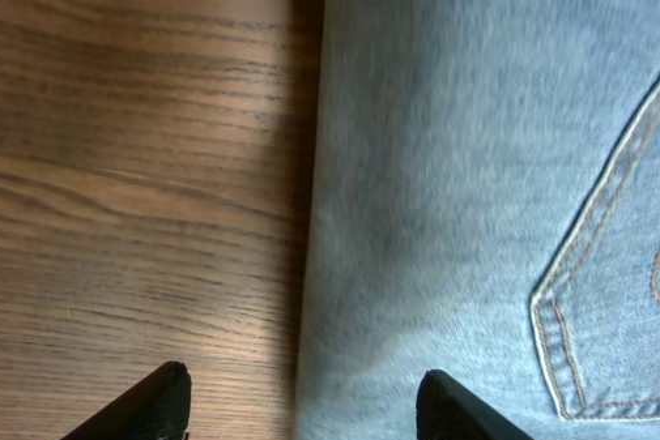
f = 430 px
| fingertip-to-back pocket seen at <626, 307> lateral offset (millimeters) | right 151 |
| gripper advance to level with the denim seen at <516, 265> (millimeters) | 83 |
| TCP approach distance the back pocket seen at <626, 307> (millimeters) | 93 |
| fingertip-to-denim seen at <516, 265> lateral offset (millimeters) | right 89 |
